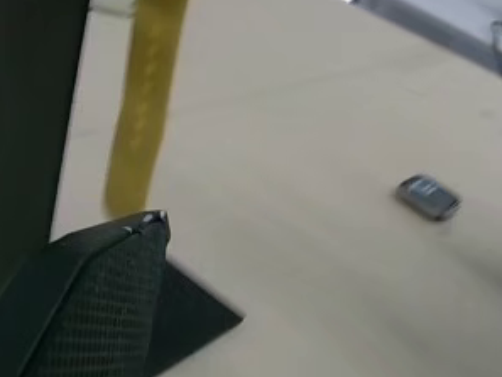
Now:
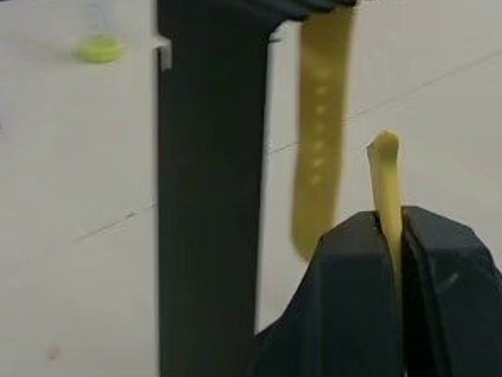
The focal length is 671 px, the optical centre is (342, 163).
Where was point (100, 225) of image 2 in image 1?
out of view
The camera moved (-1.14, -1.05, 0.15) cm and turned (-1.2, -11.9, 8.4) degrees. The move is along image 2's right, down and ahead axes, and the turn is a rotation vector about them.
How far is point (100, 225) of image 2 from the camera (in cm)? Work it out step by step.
Same point in image 1: out of view, so can't triangulate
Estimated depth ≈ 36.4 cm
